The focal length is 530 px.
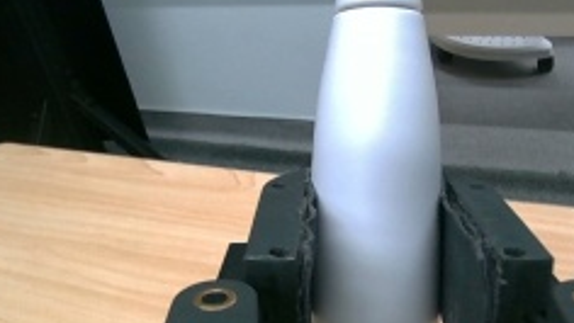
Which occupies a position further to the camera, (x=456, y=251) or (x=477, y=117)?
(x=477, y=117)

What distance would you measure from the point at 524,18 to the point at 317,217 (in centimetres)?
118.5

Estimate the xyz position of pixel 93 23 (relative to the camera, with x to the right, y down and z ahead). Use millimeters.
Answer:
(-489, -352, 1400)

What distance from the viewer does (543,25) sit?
110.8cm

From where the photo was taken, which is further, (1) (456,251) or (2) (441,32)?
(2) (441,32)

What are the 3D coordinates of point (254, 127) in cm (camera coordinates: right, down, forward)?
(-9.1, -9.7, 155.3)

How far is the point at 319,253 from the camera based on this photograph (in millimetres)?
94

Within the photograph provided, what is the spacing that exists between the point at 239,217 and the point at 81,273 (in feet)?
0.348

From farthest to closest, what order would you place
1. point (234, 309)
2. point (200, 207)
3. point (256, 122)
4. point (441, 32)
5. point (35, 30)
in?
point (256, 122) > point (35, 30) > point (441, 32) > point (200, 207) > point (234, 309)

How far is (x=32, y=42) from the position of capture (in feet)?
4.318

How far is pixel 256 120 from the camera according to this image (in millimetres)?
1566

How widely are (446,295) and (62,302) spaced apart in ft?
0.955

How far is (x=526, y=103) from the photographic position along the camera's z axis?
57.44 inches

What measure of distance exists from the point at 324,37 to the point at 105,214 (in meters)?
1.025

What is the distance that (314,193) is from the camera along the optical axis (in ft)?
0.317

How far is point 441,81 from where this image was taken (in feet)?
5.432

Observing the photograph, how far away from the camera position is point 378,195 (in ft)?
0.293
